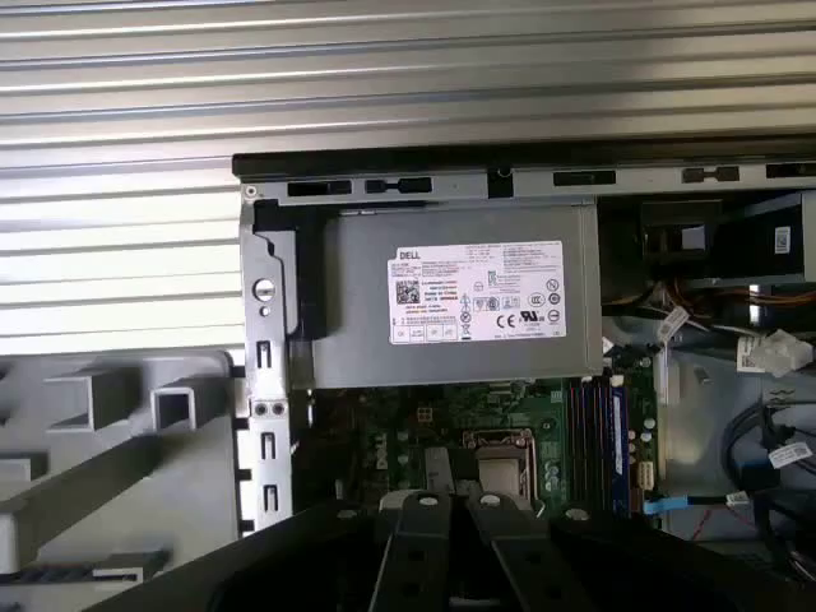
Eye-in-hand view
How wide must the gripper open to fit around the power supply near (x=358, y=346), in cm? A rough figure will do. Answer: 8 centimetres
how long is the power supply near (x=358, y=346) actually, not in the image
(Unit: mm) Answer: 117 millimetres
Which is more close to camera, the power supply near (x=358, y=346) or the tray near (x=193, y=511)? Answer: the power supply
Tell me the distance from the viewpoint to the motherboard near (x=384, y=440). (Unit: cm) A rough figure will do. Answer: 37 centimetres
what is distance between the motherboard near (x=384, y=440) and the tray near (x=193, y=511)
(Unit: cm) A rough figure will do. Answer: 16 centimetres
